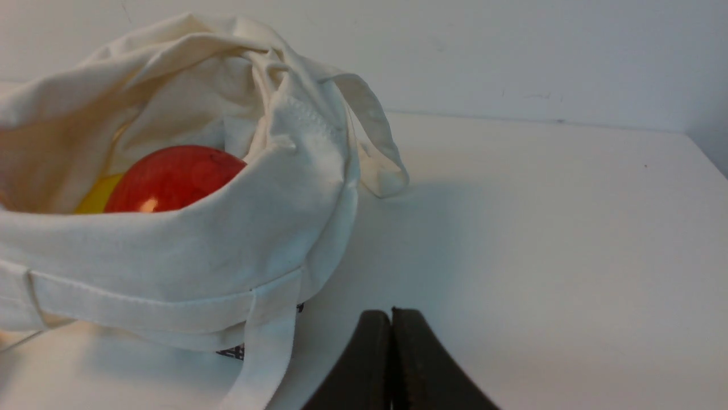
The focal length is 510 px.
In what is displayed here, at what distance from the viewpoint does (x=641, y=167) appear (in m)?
0.498

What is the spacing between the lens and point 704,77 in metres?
0.523

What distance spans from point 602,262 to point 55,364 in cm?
35.9

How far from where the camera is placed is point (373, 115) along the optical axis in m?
0.359

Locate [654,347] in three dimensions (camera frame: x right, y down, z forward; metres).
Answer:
(0.169, 0.080, 0.313)

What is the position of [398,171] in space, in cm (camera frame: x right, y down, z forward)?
(1.9, -3.5, 41.1)

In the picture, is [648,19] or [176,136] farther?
[648,19]

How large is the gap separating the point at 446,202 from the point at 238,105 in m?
0.202

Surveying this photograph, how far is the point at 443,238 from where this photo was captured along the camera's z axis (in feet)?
1.302

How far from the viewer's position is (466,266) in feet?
1.216

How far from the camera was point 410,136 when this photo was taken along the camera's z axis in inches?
21.00

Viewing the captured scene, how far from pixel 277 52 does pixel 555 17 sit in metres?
0.323

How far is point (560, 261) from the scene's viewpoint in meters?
0.377

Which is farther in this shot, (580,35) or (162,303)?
(580,35)

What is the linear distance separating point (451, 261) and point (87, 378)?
0.781ft

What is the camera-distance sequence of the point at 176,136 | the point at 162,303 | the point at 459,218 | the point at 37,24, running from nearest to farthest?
the point at 162,303 → the point at 176,136 → the point at 459,218 → the point at 37,24

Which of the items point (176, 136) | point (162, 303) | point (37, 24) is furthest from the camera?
point (37, 24)

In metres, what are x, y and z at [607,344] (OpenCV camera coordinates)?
(0.141, 0.079, 0.314)

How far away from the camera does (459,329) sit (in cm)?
32.0

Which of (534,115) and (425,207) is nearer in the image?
(425,207)

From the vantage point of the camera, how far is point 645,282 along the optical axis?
0.362 m

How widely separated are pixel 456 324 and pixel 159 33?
0.809ft

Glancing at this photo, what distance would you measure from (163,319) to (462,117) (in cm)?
42.4
